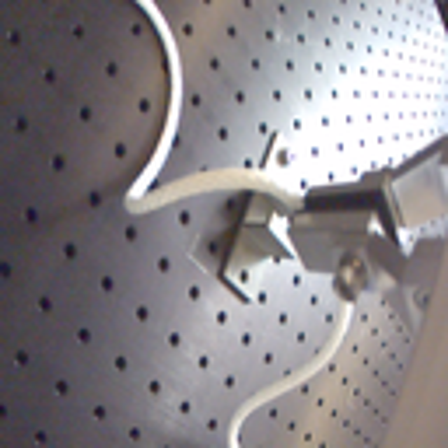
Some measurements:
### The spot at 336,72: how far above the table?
Its height is 0.0 centimeters.

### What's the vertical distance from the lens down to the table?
It's 19.0 centimeters up.

